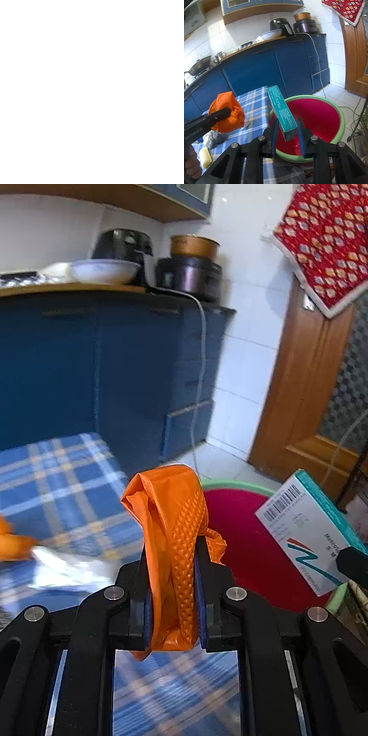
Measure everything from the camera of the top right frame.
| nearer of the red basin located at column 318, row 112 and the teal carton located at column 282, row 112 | The teal carton |
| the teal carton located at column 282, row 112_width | 2 centimeters |
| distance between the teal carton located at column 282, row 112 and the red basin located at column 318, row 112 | 26 centimeters |
